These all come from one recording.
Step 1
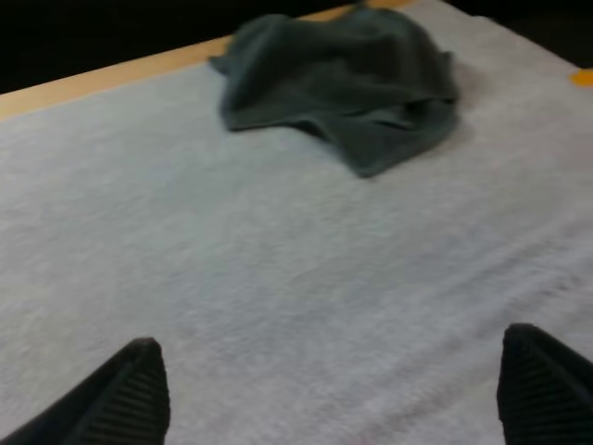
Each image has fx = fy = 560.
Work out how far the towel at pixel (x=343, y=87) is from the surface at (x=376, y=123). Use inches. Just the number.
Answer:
2.1
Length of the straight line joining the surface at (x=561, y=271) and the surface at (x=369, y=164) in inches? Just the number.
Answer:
8.0
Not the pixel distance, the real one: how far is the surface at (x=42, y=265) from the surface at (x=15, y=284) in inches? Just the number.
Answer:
1.0
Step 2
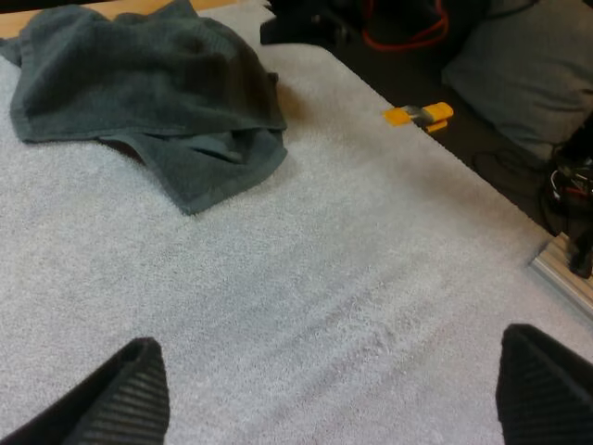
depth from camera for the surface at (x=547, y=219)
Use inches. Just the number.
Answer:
47.2
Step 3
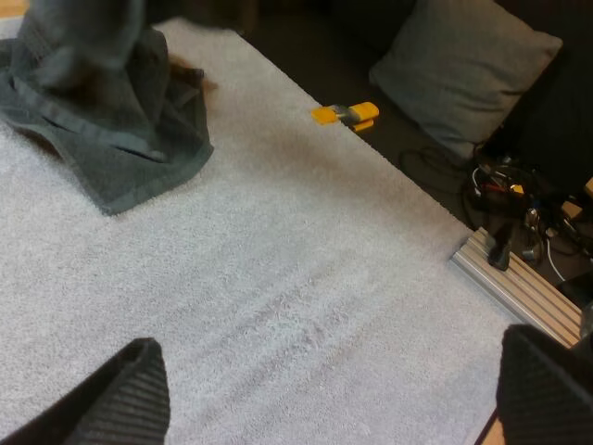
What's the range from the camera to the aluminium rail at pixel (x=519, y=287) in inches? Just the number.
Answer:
25.1
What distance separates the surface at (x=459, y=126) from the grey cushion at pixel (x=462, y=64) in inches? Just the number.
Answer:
5.8
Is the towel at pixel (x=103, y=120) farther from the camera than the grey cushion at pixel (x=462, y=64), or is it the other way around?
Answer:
grey cushion
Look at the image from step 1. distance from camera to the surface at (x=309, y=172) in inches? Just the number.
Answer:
22.3
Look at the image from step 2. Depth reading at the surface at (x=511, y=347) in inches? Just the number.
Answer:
3.7
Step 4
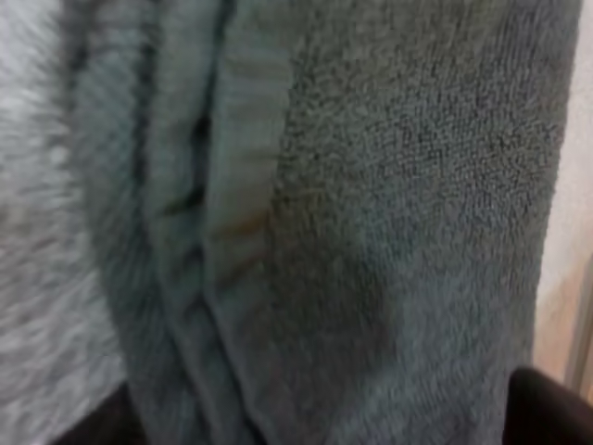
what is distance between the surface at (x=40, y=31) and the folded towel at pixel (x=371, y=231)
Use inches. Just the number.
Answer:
2.7
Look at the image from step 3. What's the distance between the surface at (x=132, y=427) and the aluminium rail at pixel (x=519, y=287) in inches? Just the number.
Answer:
24.2
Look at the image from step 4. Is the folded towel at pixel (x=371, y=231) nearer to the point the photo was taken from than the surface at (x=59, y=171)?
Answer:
no
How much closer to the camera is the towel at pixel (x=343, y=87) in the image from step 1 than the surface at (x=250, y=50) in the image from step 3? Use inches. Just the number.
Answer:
7.7
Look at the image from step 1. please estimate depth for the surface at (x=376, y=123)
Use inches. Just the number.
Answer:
23.4
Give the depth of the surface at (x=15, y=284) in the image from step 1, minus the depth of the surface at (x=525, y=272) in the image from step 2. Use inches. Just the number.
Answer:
-6.8
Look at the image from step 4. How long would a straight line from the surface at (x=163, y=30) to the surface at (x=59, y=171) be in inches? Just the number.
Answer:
1.0
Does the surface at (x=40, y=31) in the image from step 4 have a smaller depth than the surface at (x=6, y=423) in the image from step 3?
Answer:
yes
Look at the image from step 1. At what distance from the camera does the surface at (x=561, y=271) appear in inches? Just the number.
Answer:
19.0
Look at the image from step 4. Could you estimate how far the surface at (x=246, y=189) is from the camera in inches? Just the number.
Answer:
3.7
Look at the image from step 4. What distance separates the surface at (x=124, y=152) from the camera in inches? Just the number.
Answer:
3.1
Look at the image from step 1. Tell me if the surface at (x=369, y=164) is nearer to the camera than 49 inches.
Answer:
yes
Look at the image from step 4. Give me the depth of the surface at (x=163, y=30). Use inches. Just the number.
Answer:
3.1
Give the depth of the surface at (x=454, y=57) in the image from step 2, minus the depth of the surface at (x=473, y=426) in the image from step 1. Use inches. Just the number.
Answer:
42.0
